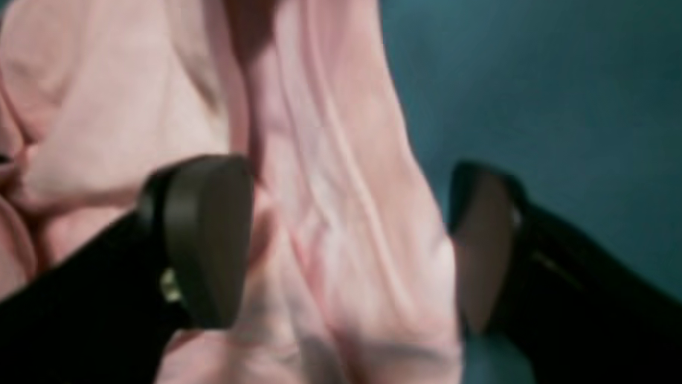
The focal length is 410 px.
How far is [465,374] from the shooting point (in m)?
0.122

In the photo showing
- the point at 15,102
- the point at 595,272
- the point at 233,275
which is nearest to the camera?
the point at 595,272

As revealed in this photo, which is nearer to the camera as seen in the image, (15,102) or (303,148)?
(303,148)

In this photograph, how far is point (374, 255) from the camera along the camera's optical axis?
12.8 cm

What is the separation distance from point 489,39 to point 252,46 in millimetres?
78

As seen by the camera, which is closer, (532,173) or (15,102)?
(532,173)

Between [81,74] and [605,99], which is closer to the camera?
[605,99]

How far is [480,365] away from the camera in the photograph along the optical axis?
0.120m

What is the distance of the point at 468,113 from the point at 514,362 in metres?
0.073

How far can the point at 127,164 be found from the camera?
0.532 feet

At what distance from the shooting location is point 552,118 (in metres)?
0.098

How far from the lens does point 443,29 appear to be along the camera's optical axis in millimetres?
108

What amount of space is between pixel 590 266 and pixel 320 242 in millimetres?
87

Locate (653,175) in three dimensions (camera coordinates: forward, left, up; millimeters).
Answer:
(91, -71, 4)

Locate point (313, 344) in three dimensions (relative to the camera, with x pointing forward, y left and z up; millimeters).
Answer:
(141, 10, -53)

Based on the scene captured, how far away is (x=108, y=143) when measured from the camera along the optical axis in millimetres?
164

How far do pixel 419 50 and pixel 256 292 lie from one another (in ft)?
0.327

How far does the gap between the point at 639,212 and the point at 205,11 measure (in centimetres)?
11.9

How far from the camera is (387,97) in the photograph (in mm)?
119

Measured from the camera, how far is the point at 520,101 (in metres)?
0.101

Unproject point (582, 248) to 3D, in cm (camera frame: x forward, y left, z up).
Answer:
(7.0, -4.2, -1.0)

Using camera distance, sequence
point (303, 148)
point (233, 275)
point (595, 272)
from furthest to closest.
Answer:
point (303, 148) > point (233, 275) > point (595, 272)
